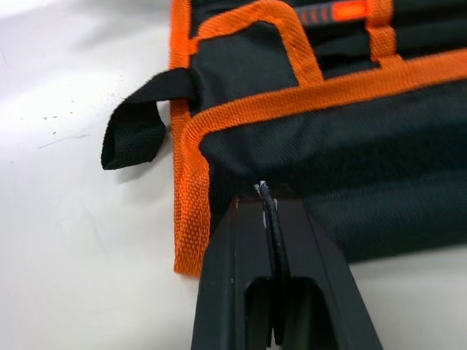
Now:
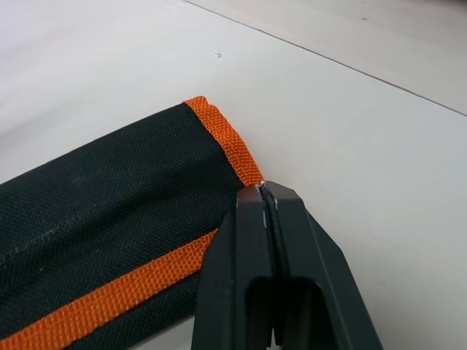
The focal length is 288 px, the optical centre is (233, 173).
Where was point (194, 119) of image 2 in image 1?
moved
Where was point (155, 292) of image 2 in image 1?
out of view
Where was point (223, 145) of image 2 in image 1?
moved
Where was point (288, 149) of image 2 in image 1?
out of view
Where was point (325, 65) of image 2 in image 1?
out of view
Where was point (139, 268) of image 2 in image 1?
out of view
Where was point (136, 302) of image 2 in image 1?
out of view
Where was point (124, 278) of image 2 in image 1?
out of view
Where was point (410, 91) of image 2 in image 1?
out of view
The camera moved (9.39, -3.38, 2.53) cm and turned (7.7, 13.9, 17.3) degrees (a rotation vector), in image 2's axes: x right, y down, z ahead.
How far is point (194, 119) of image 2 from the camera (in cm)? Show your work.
In image 1: it moved, so can't triangulate
Depth by eye ~ 11.6 cm
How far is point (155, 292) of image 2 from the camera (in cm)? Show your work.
In image 1: out of view, so can't triangulate
Depth by eye ~ 8.4 cm
